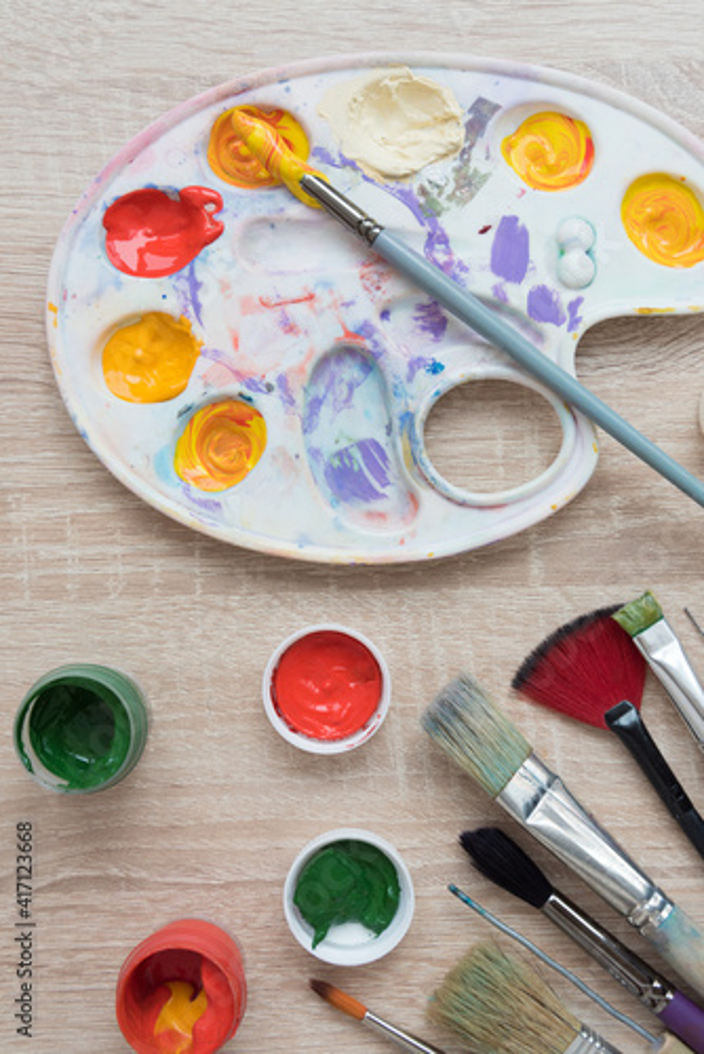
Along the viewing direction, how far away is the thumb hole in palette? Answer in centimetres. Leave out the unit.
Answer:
42.2
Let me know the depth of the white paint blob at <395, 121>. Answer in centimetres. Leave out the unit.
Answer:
41.1
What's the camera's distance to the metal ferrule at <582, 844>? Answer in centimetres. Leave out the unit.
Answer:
40.2
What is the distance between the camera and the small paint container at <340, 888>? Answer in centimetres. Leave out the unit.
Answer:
40.4
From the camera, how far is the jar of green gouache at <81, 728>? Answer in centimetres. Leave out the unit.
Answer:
40.5
